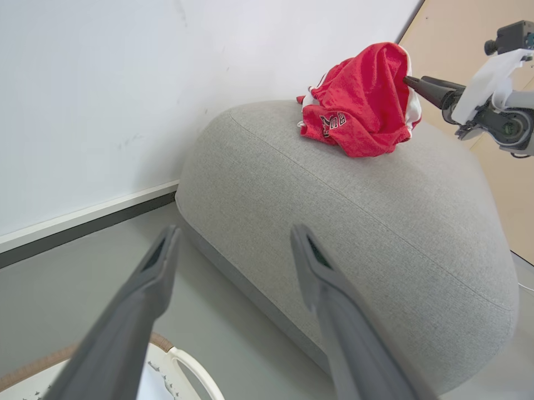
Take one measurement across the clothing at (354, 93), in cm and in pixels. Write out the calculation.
Actual size ≈ 15.2 cm
Edge pixels: (346, 59), (369, 156)
Size in the image = √((369 − 346)² + (156 − 59)²) = 100 px
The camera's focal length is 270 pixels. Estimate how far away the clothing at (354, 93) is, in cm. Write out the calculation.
Distance = focal length × actual size ÷ size in the image = 270 × 15.2 ÷ 100 = 41.0 cm
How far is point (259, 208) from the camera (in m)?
0.432
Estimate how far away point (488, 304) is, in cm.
32.2
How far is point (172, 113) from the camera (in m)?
0.551
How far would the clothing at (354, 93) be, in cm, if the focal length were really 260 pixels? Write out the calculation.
Distance = focal length × actual size ÷ size in the image = 260 × 15.2 ÷ 100 = 39.5 cm
